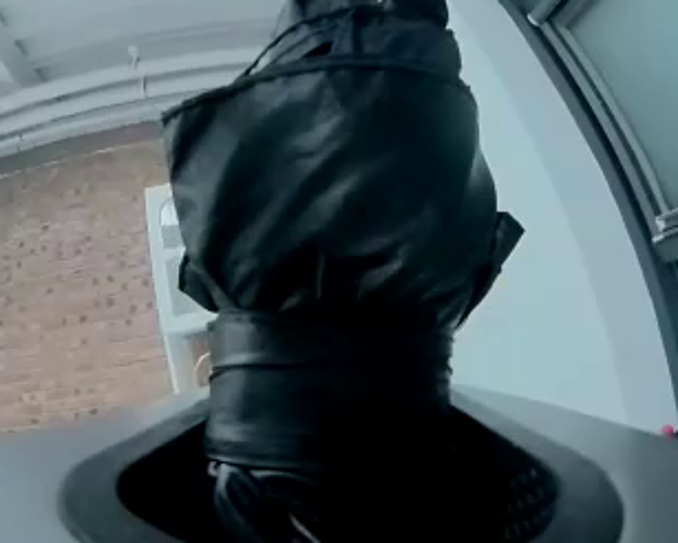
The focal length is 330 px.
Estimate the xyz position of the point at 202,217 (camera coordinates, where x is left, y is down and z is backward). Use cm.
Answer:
(3.3, -1.3, -7.6)

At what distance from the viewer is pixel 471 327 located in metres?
1.31

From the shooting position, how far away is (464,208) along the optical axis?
0.08 metres

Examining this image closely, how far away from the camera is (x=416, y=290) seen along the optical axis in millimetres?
77

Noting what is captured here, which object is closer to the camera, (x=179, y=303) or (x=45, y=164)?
(x=179, y=303)

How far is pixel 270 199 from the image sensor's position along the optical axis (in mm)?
73

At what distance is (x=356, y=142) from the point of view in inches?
2.71

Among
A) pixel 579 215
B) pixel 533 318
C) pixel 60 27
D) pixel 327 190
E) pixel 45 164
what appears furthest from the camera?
pixel 45 164

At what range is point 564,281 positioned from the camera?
0.82 m

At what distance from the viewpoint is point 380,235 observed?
0.07m

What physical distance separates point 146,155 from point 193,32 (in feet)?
2.78

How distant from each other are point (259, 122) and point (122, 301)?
6.267 feet

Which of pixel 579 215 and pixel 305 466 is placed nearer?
pixel 305 466

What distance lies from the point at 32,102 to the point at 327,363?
226.7cm

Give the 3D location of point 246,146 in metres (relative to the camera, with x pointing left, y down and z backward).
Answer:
(0.021, -0.028, -0.071)

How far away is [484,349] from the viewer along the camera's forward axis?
1246 millimetres

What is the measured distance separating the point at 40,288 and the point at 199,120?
2.17m

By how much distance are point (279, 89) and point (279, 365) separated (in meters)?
0.06

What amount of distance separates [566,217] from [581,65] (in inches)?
23.00

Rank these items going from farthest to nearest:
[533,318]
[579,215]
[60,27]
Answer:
[60,27] > [533,318] > [579,215]

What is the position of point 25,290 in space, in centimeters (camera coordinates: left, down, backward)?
(176.7, 16.3, -147.9)

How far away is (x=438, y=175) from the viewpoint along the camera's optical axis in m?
0.07
